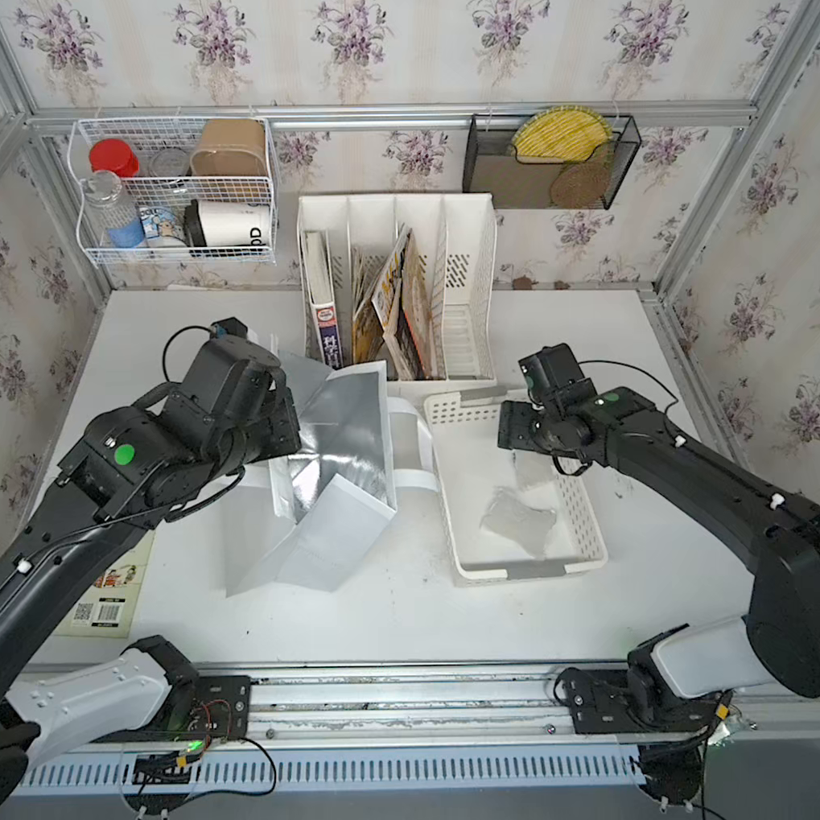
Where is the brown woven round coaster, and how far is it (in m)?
(583, 183), 0.983 m
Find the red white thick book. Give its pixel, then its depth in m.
(324, 306), 0.864 m
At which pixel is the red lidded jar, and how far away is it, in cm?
(113, 154), 93.1 cm
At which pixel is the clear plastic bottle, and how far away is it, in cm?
(118, 218), 92.9 cm
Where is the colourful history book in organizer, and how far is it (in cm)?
(415, 348), 95.5 cm
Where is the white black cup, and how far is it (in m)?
(207, 223), 0.958 m
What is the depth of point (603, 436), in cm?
60.5
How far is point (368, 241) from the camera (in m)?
1.037
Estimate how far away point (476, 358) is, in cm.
110.9
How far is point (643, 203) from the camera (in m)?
1.120
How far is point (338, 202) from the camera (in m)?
0.995
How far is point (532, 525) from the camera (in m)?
0.891
